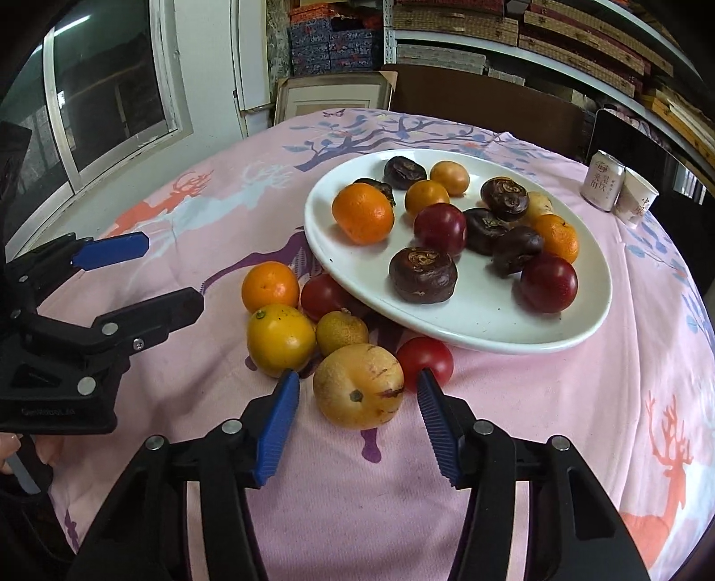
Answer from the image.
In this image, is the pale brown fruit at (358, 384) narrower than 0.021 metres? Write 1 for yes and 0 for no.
0
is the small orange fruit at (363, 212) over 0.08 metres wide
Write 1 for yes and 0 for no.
0
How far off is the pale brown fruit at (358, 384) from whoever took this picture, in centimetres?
11.1 centimetres, roughly.
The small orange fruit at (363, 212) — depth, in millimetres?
The depth is 173 millimetres.
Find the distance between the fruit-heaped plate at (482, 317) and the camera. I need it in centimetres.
The depth is 15.9 centimetres.
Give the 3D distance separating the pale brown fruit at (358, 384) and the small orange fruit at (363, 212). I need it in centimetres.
Around 11.1 centimetres.
